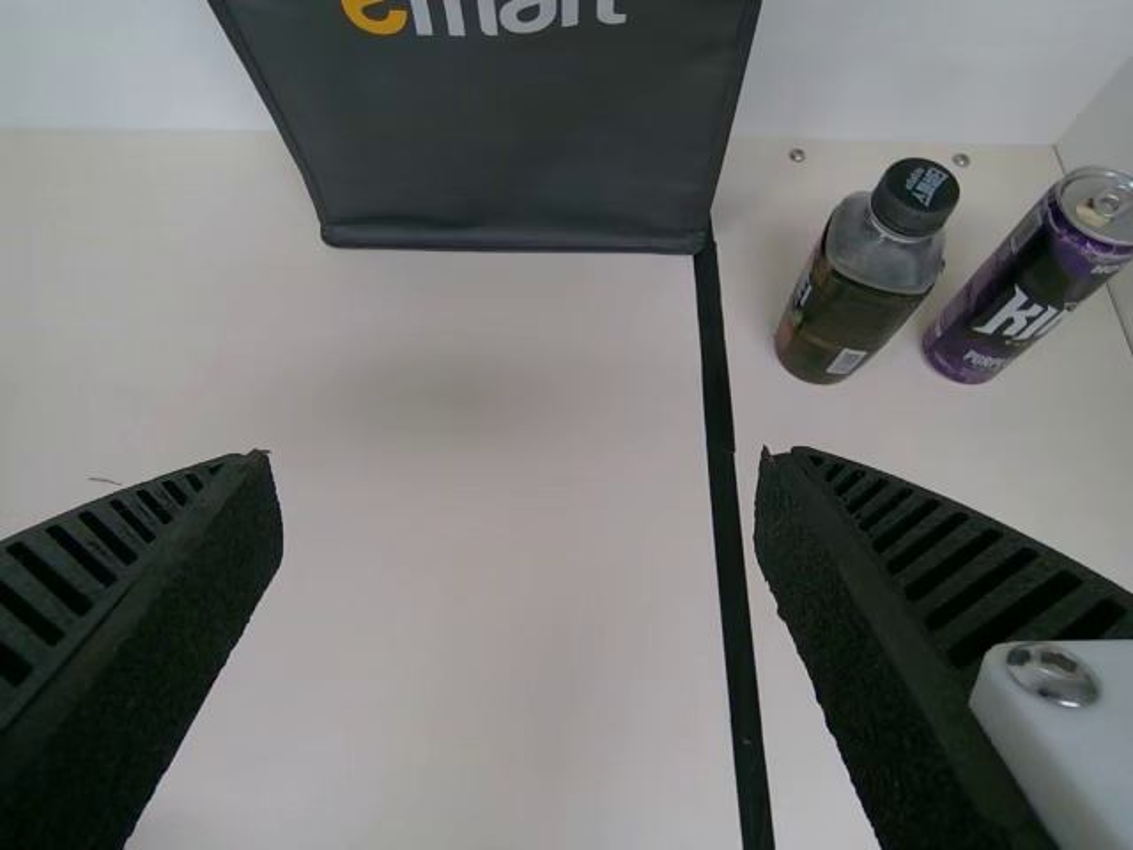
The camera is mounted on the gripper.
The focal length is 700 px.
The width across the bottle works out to 0.07 metres.
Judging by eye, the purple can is 0.40 metres from the camera.
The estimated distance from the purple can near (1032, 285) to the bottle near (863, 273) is 0.11 metres.
